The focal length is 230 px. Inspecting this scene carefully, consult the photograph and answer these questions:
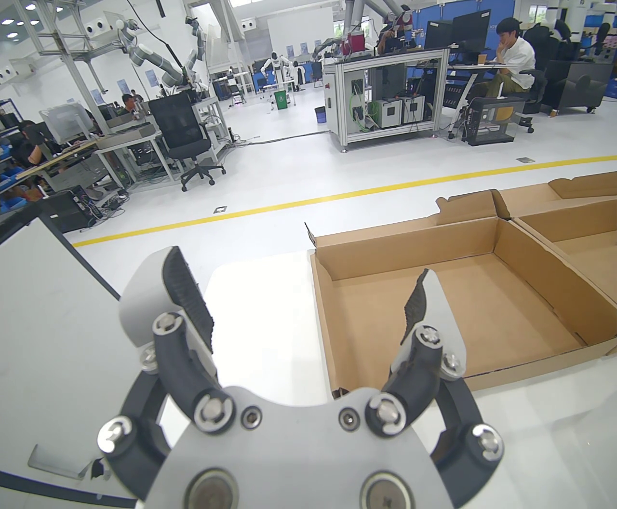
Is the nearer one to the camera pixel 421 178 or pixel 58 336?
pixel 58 336

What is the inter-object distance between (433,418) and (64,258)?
0.660 meters

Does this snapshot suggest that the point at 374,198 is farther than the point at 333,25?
No

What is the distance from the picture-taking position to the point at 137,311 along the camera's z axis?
0.084 meters

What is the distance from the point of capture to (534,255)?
1.019 feet

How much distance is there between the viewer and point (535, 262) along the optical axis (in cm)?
31.1

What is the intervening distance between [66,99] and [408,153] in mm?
5238

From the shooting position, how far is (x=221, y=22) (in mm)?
4441

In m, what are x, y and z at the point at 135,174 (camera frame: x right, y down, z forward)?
(-2.667, -1.346, 3.614)

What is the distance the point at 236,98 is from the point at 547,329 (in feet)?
23.192

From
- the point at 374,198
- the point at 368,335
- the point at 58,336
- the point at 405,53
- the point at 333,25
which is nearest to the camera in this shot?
the point at 368,335

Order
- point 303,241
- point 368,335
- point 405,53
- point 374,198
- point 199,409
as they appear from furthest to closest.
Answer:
point 405,53, point 374,198, point 303,241, point 368,335, point 199,409

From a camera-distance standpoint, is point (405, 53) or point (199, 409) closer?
point (199, 409)

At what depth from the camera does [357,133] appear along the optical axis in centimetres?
285.1

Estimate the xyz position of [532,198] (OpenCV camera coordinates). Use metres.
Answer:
(0.591, -0.150, 0.546)

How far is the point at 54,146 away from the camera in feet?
9.052

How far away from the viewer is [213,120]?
3.518 meters

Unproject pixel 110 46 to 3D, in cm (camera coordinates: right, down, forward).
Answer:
(-270.8, -299.2, 292.8)

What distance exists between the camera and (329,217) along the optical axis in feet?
6.264

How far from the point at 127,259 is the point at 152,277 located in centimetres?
243.4

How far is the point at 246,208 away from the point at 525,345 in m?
2.243

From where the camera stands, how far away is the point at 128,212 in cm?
277.2

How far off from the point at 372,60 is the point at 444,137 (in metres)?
1.266
